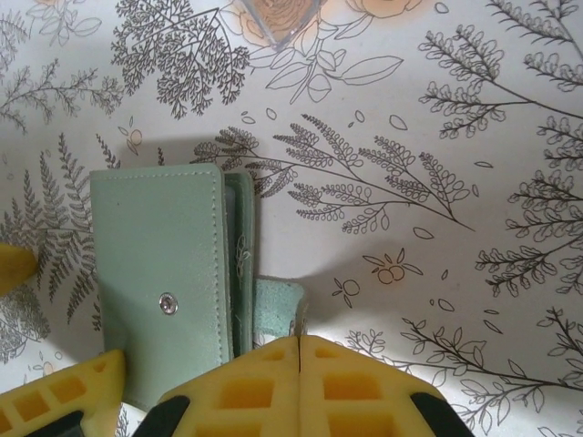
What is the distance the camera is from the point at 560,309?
99 millimetres

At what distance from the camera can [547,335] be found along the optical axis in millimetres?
100

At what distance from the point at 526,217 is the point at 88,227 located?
191 mm

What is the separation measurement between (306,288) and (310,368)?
0.059m

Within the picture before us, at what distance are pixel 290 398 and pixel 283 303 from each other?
0.072 metres

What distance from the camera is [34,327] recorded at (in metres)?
0.205

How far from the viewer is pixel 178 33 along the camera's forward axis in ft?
0.506

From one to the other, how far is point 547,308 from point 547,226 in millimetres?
23

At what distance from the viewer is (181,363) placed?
5.42 inches

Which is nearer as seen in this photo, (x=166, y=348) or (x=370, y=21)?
(x=370, y=21)

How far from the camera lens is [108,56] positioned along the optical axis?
0.173 m

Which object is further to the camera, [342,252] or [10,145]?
[10,145]

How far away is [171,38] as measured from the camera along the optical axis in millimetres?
156

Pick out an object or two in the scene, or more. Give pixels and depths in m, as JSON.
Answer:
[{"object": "card holder", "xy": [174, 283], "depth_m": 0.135}]

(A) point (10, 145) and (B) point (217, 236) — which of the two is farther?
(A) point (10, 145)

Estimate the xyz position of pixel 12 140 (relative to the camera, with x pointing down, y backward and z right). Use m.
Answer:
(-0.046, -0.209, -0.167)

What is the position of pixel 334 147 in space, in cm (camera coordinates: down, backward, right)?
(-2.5, -12.6, 1.4)

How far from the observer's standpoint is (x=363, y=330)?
0.403ft
